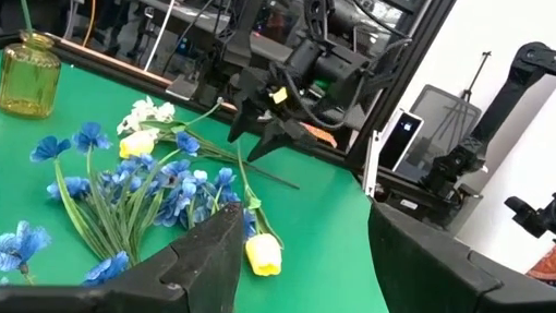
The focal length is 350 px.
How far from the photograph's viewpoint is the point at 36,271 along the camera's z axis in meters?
0.27

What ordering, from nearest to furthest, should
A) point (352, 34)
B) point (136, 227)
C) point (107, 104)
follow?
1. point (136, 227)
2. point (352, 34)
3. point (107, 104)

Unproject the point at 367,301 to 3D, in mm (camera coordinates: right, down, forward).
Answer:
(108, 174, 424)

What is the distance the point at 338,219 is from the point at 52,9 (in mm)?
2049

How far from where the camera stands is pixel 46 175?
375 mm

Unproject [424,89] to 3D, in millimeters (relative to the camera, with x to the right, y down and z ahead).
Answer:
(1251, -568, 3042)

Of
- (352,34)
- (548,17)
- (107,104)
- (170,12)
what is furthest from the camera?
(548,17)

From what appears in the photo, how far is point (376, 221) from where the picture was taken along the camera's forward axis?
92 millimetres

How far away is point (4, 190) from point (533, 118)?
12.395ft

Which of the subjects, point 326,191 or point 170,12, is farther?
point 170,12

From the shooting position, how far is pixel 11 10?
181.5cm

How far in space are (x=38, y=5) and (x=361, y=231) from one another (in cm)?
200.7

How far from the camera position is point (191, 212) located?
1.260 feet

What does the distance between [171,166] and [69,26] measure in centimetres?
213.0

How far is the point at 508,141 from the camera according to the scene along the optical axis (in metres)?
3.25

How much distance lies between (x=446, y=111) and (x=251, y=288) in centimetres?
321.8

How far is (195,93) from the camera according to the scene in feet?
2.49

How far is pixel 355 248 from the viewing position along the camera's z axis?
1.726 feet

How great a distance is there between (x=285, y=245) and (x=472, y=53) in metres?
3.46

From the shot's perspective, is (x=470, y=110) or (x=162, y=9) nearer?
(x=162, y=9)

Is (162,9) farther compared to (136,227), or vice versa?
(162,9)

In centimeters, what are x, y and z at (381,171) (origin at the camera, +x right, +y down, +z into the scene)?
(25.3, 3.8, 87.5)

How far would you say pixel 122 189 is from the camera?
34.4 centimetres
